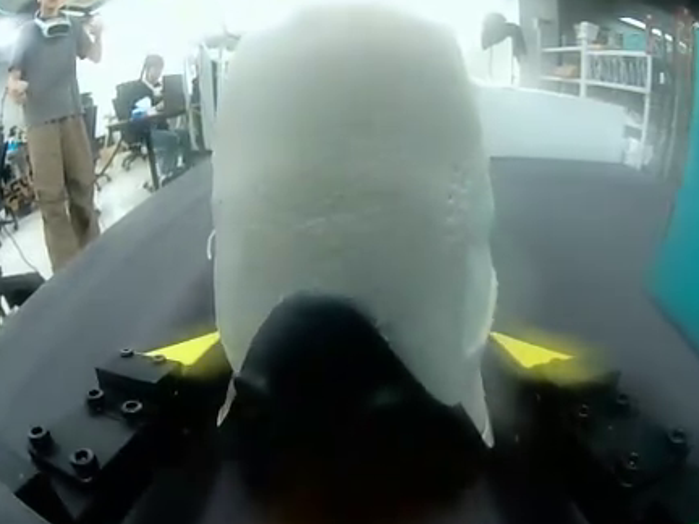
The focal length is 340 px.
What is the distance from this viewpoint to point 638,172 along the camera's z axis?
0.380m

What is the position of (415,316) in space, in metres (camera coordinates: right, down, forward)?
(0.013, 0.011, 0.067)

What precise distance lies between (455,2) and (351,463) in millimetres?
4998

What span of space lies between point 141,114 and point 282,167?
2226 mm

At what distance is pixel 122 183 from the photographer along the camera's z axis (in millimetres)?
3140

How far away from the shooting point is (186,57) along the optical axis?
5.444ft

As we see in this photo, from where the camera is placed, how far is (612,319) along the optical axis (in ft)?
0.446

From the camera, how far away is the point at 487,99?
0.385 metres

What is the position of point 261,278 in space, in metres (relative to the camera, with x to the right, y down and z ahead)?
(-0.018, 0.004, 0.068)

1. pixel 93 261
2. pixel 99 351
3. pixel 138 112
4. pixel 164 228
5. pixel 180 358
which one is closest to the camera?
pixel 180 358

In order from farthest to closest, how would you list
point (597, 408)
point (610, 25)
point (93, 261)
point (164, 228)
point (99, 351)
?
point (610, 25) → point (164, 228) → point (93, 261) → point (99, 351) → point (597, 408)

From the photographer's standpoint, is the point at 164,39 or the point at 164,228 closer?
the point at 164,228

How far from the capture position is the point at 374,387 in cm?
6.5

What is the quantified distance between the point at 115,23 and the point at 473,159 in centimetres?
498.7

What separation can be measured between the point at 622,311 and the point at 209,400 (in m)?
0.192

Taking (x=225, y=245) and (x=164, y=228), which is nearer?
(x=225, y=245)

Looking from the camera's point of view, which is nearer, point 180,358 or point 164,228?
point 180,358

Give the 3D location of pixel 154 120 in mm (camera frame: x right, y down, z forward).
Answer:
(-1255, -854, 1779)

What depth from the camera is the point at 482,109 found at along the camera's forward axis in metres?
0.392

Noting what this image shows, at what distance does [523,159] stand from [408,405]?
0.452 meters

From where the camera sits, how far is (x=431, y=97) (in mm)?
58

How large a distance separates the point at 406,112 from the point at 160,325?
15.4cm

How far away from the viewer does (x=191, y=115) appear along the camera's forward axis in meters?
1.933
